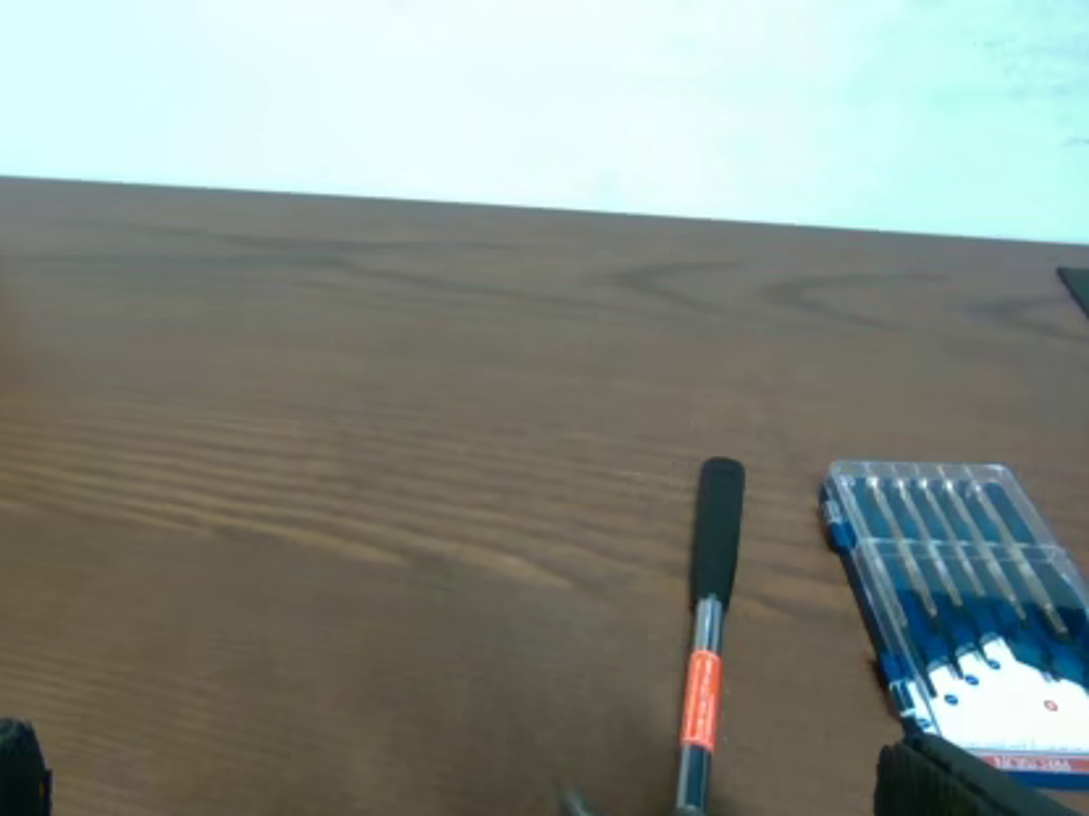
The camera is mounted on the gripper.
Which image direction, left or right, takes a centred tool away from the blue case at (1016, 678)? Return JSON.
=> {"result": "left"}
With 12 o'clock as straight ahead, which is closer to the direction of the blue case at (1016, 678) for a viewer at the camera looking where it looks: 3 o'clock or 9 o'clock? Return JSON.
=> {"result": "3 o'clock"}
